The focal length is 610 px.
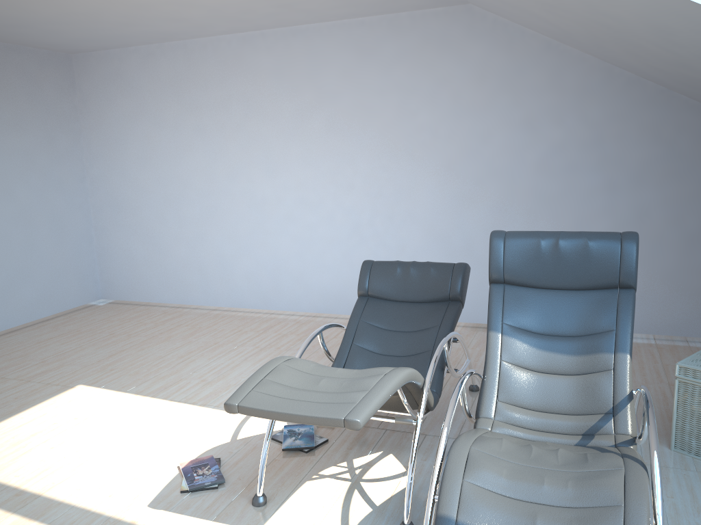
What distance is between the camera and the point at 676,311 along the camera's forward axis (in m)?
5.16

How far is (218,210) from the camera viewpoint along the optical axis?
261 inches

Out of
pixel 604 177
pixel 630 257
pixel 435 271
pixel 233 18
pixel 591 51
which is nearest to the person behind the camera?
pixel 630 257

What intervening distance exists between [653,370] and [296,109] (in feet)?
13.0

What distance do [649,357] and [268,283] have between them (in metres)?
3.75

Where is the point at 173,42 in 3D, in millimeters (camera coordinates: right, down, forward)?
(-1883, -2342, 6460)

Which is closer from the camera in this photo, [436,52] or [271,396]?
[271,396]

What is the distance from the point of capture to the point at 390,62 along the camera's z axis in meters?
5.66

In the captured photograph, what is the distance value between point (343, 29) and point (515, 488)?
15.5 feet

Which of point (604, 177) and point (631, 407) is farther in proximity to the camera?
point (604, 177)

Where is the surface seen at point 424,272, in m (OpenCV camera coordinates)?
(0.49, 0.07, 4.04)

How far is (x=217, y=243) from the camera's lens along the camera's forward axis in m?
6.72

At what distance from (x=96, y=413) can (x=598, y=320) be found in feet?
10.8

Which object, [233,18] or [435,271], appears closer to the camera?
[435,271]

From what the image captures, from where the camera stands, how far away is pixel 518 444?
8.33 ft

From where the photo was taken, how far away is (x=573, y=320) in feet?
9.98

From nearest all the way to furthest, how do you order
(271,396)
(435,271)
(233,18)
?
(271,396), (435,271), (233,18)

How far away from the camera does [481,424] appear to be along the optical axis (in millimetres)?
2880

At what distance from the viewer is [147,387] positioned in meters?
4.62

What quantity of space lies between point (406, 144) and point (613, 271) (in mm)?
3063

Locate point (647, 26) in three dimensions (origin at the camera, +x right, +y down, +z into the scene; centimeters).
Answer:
(149, -119, 305)

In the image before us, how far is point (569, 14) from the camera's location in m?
3.71

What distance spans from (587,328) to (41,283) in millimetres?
5853
